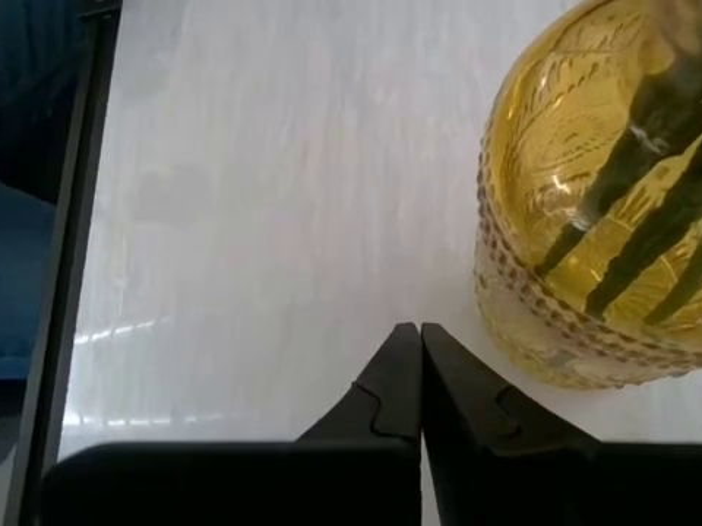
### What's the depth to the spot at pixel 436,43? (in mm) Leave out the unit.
204

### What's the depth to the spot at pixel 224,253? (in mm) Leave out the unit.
195

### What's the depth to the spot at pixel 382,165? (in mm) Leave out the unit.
191

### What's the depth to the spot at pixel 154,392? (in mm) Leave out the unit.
183

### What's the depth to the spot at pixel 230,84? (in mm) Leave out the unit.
223

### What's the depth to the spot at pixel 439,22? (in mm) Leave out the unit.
207

